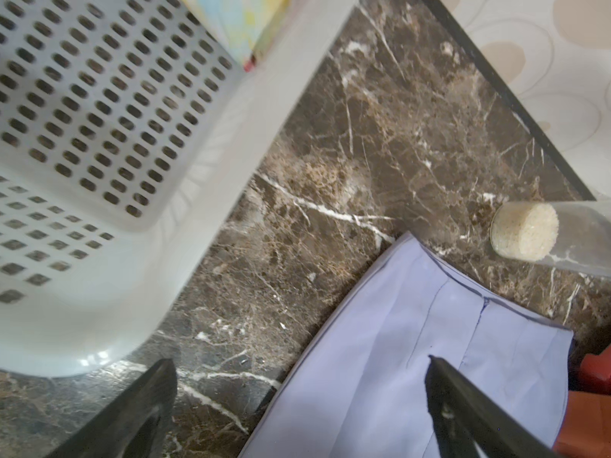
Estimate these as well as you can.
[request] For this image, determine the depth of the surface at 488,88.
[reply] 0.289 metres.
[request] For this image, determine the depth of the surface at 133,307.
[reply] 0.101 metres.
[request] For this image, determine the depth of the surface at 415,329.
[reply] 0.289 metres.
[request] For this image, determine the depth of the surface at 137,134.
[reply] 0.178 metres.
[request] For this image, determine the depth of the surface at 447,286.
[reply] 0.298 metres.
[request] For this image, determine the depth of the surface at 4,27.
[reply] 0.152 metres.
